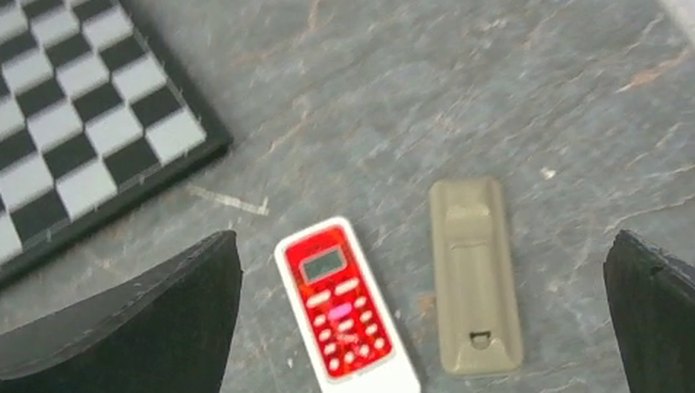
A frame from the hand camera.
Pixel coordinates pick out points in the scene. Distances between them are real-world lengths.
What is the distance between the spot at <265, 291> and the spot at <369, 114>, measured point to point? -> About 15.5 cm
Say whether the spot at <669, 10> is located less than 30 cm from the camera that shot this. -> No
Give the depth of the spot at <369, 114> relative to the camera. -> About 48.6 cm
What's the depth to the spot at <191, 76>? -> About 54.0 cm
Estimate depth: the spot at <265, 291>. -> About 43.0 cm
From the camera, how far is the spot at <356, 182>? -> About 45.7 cm
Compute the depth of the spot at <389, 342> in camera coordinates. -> About 37.8 cm
